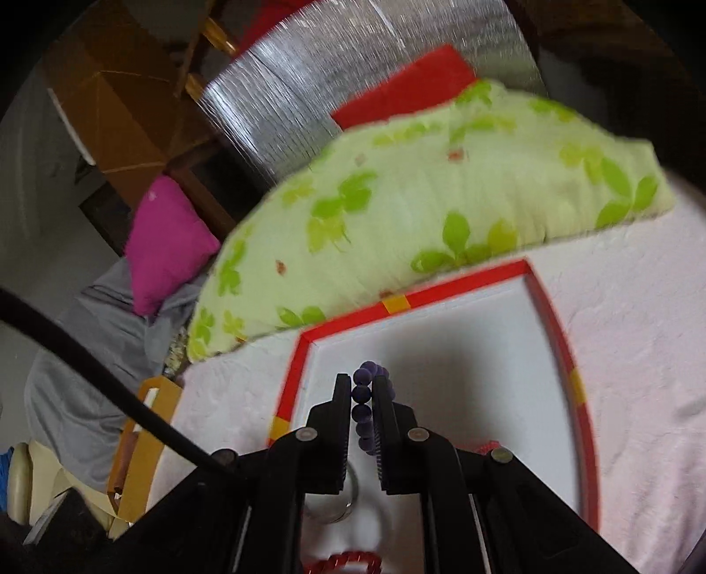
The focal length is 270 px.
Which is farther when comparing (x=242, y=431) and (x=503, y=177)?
(x=242, y=431)

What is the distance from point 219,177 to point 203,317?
597 mm

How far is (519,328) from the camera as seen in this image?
0.200 meters

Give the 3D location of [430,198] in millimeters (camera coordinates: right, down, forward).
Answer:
(74, -113, 250)

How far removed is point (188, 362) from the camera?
1.861 feet

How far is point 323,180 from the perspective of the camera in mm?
385

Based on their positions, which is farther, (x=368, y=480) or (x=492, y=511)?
(x=368, y=480)

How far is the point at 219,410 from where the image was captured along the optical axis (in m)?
0.374

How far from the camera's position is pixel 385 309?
0.283 meters

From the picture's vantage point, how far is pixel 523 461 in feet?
0.446

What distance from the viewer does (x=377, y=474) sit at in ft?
0.614

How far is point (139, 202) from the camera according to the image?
2.425 feet

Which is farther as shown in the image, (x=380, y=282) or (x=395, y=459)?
(x=380, y=282)

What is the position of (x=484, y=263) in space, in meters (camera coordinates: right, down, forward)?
(0.133, -0.049, 0.258)

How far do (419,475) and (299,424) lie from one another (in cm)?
22.5

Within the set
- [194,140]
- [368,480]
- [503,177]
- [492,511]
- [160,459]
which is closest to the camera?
[492,511]

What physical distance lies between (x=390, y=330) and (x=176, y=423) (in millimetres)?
490

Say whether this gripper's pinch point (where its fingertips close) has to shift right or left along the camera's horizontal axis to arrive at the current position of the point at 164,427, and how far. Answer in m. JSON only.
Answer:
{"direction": "left", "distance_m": 0.045}

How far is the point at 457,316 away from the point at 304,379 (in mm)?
183

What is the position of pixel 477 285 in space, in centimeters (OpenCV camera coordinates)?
(11.5, -2.4, 24.1)

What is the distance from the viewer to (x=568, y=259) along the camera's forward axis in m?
0.214

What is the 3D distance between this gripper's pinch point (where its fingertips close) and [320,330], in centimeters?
19.8

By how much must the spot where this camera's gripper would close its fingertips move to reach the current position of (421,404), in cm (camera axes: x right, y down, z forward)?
(5.2, 4.0, 8.0)

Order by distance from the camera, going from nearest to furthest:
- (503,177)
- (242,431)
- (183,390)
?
(503,177), (242,431), (183,390)

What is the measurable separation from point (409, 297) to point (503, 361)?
113mm

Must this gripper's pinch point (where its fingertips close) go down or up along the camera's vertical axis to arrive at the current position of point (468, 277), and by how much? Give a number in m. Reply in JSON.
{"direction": "up", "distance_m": 0.067}

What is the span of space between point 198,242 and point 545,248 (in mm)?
784
